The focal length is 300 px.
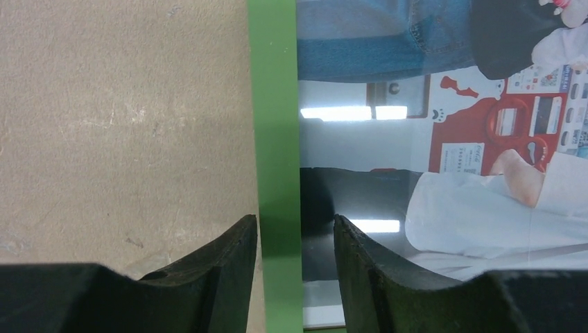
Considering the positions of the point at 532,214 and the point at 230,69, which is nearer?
the point at 230,69

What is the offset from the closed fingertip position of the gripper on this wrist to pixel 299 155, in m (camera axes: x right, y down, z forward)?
(0.002, -0.033, -0.009)

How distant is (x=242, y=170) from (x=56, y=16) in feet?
0.360

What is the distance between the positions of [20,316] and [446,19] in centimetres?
17.1

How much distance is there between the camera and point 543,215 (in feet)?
0.555

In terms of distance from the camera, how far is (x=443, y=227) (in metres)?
0.166

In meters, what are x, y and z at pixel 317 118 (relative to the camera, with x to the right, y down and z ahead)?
(0.009, -0.026, 0.147)

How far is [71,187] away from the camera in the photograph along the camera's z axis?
0.511 feet

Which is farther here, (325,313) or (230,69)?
(325,313)

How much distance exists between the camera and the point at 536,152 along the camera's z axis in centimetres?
16.0

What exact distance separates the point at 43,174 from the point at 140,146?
0.052 meters

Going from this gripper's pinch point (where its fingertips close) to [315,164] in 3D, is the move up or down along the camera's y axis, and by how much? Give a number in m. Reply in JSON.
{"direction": "up", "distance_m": 0.029}

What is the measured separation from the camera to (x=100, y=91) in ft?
0.477

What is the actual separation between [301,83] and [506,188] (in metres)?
0.125

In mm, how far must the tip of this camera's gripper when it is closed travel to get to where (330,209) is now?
22

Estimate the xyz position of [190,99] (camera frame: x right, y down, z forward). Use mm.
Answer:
(-54, -35, 150)

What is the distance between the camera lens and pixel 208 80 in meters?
0.148

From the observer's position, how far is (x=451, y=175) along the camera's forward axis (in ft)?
0.522

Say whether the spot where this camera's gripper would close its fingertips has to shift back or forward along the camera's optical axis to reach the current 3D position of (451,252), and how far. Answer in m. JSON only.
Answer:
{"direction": "forward", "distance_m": 0.022}

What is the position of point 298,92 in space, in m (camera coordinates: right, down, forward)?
(-0.001, -0.037, 0.144)

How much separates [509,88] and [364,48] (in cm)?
7.8

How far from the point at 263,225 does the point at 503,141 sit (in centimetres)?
13.2

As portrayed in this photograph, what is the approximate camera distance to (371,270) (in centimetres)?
7.9

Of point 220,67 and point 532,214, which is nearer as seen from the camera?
point 220,67

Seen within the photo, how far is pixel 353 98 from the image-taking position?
146 mm
